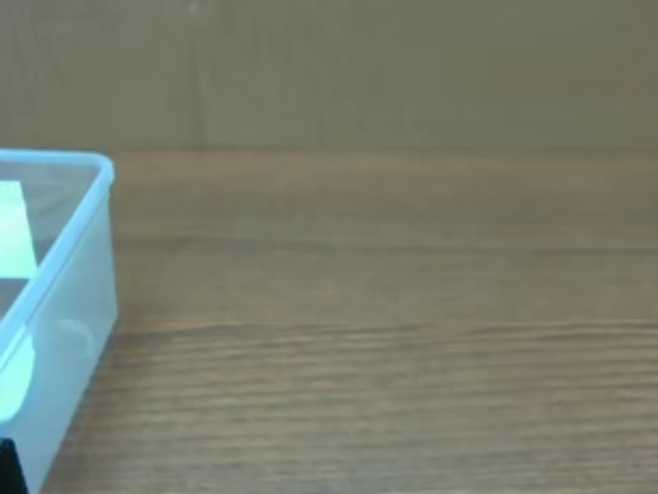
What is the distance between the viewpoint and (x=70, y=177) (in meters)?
0.377

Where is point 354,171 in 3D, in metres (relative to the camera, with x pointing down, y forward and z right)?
(-0.064, 0.589, 0.022)

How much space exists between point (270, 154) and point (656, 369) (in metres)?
0.367

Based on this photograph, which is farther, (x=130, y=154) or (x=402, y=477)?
(x=130, y=154)

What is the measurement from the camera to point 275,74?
0.594 m

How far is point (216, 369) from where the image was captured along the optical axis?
0.379 metres

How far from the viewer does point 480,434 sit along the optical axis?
338 millimetres

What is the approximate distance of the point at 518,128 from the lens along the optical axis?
614 millimetres

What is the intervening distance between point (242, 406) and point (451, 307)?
14.3 centimetres

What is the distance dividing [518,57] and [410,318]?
283mm

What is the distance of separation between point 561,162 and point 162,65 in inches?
13.91

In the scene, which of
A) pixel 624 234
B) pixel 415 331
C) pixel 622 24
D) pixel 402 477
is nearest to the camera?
pixel 402 477

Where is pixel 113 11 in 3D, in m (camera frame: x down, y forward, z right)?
(-0.193, 0.569, -0.176)

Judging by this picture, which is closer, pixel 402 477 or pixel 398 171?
pixel 402 477

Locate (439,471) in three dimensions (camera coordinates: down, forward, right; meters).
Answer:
(0.102, 0.321, 0.050)

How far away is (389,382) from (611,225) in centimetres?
24.0

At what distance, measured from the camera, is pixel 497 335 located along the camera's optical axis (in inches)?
15.84

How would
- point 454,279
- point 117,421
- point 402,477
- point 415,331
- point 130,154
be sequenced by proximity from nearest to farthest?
1. point 402,477
2. point 117,421
3. point 415,331
4. point 454,279
5. point 130,154

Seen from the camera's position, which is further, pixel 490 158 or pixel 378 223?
pixel 490 158

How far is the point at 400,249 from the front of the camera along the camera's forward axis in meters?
0.485

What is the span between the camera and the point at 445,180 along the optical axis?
22.64 inches

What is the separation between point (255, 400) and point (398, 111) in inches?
13.05

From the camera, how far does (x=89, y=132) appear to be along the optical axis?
62.7 centimetres
